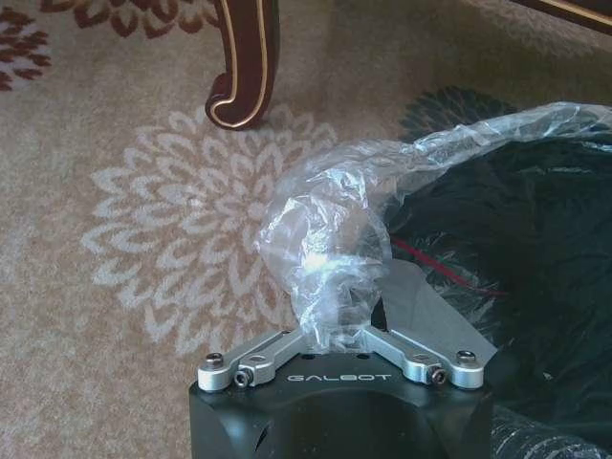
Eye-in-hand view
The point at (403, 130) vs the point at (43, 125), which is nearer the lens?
The point at (43, 125).
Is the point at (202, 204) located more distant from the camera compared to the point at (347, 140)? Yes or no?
No.
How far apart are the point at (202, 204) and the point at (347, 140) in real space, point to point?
0.282 m.
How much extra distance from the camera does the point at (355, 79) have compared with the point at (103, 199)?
0.238 m.
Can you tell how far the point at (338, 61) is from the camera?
0.759 m.
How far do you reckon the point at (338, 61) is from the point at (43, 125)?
0.532 m.
